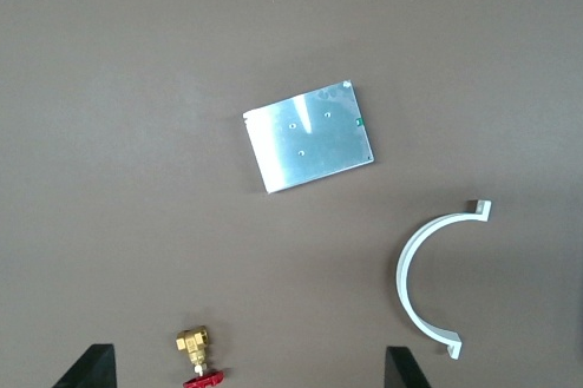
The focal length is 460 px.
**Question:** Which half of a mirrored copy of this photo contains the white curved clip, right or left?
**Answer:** Left.

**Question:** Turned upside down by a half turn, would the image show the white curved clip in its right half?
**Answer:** No.

